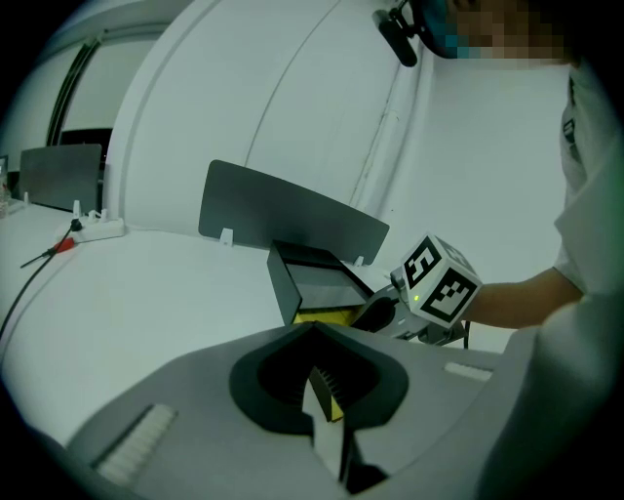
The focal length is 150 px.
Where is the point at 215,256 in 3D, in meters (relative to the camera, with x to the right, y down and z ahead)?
(-0.269, 0.018, 0.367)

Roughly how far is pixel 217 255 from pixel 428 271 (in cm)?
46.1

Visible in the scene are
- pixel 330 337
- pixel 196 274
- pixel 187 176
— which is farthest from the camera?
pixel 187 176

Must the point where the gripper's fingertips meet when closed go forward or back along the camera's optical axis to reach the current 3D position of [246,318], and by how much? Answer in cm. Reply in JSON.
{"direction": "forward", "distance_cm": 12.0}

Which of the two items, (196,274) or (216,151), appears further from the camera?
(216,151)

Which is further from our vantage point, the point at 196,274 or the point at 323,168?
the point at 323,168

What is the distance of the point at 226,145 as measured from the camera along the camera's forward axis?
1.352ft

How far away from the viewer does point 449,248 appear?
0.136 m

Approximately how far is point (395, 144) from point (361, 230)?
576 mm

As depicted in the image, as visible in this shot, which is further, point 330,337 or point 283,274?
point 283,274

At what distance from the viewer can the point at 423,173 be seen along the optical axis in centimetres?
69.8

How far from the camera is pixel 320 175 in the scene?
60.1 centimetres

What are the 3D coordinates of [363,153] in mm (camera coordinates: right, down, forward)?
(249, -474, 630)

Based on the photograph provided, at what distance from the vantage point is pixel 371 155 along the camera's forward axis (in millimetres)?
609

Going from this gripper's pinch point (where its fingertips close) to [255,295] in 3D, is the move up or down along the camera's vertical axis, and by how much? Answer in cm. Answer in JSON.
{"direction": "down", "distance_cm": 4.4}

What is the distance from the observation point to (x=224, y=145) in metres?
0.411

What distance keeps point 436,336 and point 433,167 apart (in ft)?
3.289

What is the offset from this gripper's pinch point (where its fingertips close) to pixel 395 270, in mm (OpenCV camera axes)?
(112, -23, 85)

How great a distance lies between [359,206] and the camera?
2.118 feet

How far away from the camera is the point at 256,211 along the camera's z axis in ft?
1.464

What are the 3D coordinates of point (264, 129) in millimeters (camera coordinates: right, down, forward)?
(-178, -447, 443)

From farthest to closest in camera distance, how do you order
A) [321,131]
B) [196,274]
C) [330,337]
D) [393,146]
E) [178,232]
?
[393,146], [321,131], [178,232], [196,274], [330,337]

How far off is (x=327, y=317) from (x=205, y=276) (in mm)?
279

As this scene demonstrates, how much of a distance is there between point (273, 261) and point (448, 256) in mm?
347

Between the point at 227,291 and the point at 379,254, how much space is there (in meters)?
0.838

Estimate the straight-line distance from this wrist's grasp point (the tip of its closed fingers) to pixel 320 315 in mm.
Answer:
200

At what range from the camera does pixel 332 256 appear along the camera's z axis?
474 millimetres
